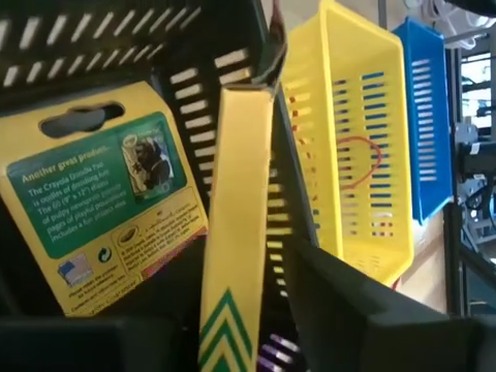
Prompt: Pretend the robot grabs the yellow basket @ 343,73 and brings it to the blue basket @ 421,40. Does the gripper carry it left or right in the frame?
A. left B. right
Response: B. right

Prompt: For the gripper to move toward the blue basket @ 421,40, is the correct image-space direction up or down?
A. up B. down
Response: A. up

